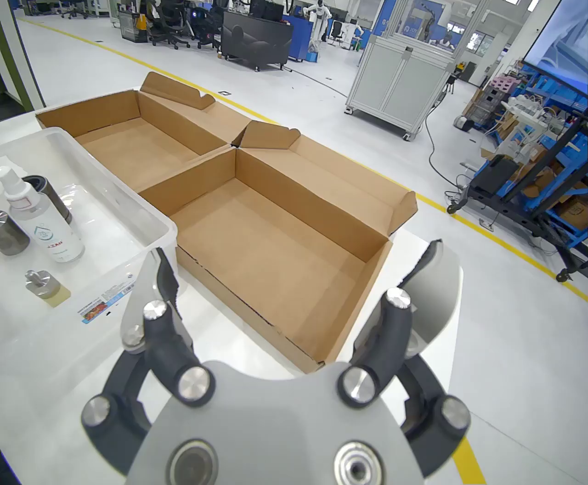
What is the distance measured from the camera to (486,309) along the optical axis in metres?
1.154

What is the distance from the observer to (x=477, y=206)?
184.9cm

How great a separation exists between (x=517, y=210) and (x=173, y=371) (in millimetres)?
2425

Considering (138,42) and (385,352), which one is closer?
(385,352)

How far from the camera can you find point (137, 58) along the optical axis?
8.968 feet

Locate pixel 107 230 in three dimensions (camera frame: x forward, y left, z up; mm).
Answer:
(328, 276, 3)

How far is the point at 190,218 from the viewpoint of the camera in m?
0.373

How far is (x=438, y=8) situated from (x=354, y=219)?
11.875 ft

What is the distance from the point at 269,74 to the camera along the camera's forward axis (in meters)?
3.363

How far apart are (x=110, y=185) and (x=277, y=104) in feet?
8.740

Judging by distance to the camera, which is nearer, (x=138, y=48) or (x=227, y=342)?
(x=227, y=342)

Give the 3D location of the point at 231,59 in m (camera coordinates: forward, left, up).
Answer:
(3.529, 0.920, 2.880)

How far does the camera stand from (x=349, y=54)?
18.066 feet

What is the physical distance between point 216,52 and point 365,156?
11.780 ft

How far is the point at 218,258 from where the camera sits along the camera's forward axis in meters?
0.334

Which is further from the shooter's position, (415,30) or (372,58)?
(415,30)

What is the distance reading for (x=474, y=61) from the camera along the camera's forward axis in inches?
171.34
